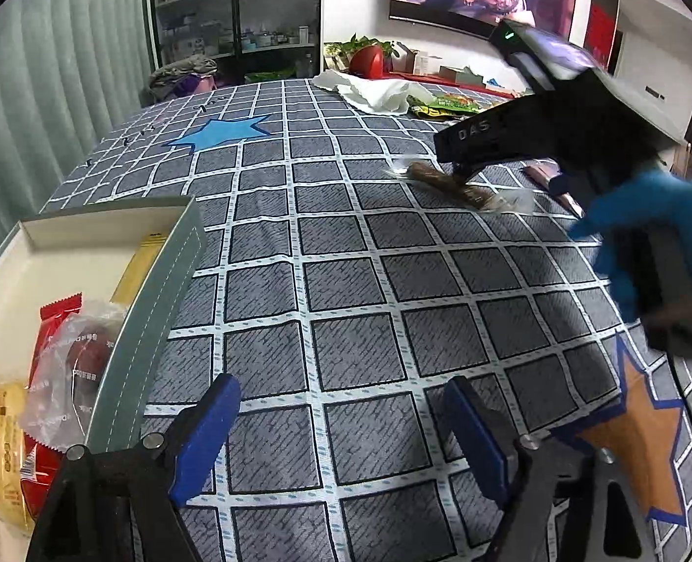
| depth reading for the grey-sided box seen at column 153, row 319 (metres) | 0.112 |
| direct distance the yellow stick pack seen at column 138, row 269–the grey-sided box seen at column 153, row 319 (metres) | 0.038 |
| estimated depth of the yellow stick pack seen at column 138, row 269 (metres) | 0.131 |
| Euclidean point column 565, row 107–point column 214, row 217 (metres) | 0.215 |
